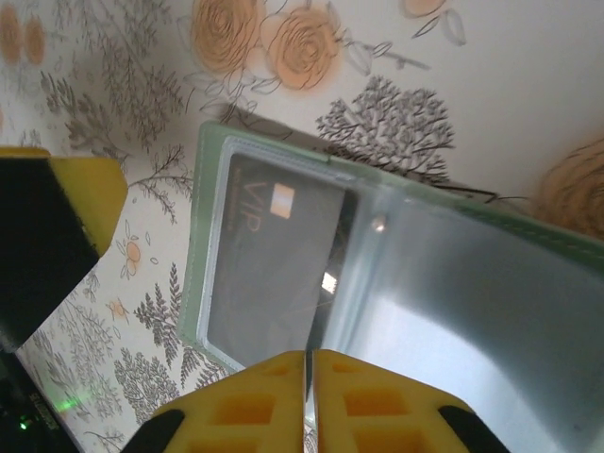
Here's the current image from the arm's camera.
Of the surface at [438, 165] and the surface at [134, 129], the one with the larger depth is the surface at [134, 129].
The distance of the surface at [134, 129] from the surface at [108, 395] is about 18.2 centimeters.
From the viewpoint of this photo, the surface at [108, 395] is 24.9 centimeters away.
Measured from the camera, the surface at [254, 273] is 15.2 centimeters away.
The depth of the surface at [495, 284] is 10.0 centimeters.
The scene depth at the surface at [407, 407] is 6.5 centimeters.
Seen from the camera, the surface at [311, 50] lies at a depth of 12.5 centimeters.
